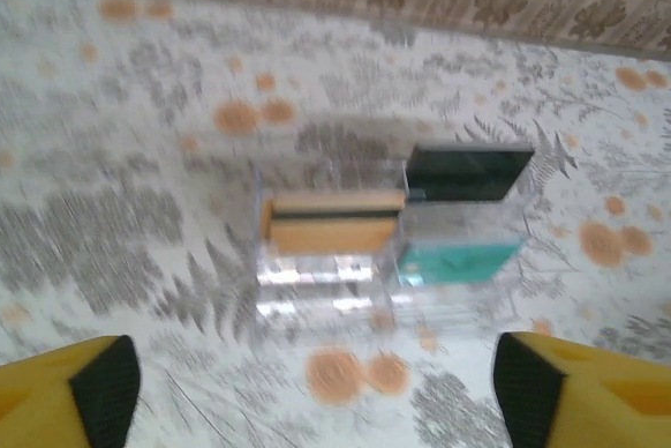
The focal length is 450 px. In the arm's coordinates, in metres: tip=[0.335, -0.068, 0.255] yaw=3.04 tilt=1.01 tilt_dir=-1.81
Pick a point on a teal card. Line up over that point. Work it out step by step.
Teal card: pixel (472, 263)
Going straight down, the gripper lands at: (239, 429)
Gap right in the image ≈ 0.160 m
Gap up in the image ≈ 0.106 m
Image right, in the arm's axes = (cos(yaw), sin(yaw)) = (cos(3.04), sin(3.04)) = (-0.995, 0.101)
Image up, in the arm's axes = (-sin(yaw), cos(yaw)) = (-0.101, -0.995)
Move = gap right × image right + gap up × image up = 0.160 × (-0.995, 0.101) + 0.106 × (-0.101, -0.995) = (-0.170, -0.089) m
Target = tip + move = (0.335, -0.068) + (-0.170, -0.089) = (0.165, -0.157) m
Length of the move = √((-0.170)² + (-0.089)²) = 0.192 m
Lined up already (within 0.02 m)? 0.192 ≥ 0.02, so no
